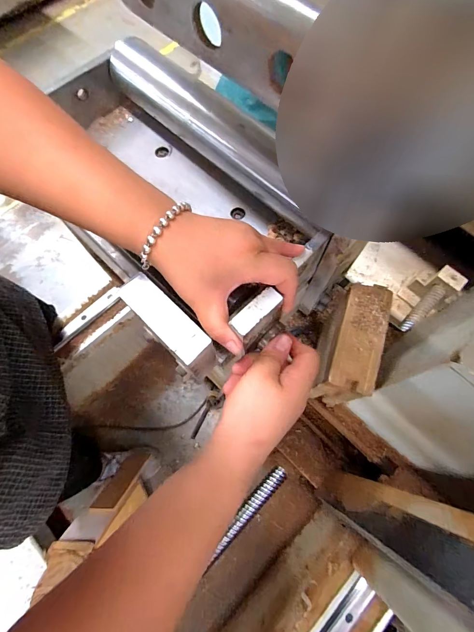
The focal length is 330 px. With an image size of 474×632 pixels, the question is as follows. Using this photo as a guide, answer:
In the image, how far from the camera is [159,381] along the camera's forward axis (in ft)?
3.925

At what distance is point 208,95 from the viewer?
0.396 metres

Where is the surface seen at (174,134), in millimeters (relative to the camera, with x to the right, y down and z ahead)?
(-85, -247, 442)

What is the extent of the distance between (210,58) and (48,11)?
2480 mm

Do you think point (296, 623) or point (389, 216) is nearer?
point (296, 623)

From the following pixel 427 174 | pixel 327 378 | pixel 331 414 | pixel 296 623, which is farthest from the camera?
pixel 427 174

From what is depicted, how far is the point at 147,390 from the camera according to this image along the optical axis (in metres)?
1.185

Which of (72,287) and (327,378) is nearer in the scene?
(327,378)

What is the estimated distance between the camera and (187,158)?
0.453 m

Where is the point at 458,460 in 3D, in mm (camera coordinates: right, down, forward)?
(223, 146, 329)

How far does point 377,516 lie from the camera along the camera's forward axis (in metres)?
0.371

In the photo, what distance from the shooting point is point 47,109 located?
0.247 meters

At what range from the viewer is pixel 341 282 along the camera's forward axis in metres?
0.476

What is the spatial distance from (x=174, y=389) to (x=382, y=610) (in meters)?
0.812

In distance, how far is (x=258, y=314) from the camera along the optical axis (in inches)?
10.47

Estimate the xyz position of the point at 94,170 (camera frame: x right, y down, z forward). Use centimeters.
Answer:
(-11.0, -11.2, 25.1)

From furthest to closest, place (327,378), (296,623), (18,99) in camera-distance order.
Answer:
1. (296,623)
2. (327,378)
3. (18,99)

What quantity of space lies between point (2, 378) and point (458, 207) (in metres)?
1.105

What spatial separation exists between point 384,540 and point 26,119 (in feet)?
1.602

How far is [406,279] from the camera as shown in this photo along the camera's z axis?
3.361 feet

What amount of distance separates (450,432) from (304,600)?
557 millimetres

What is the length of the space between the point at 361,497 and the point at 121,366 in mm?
763

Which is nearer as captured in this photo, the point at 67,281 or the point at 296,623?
the point at 296,623
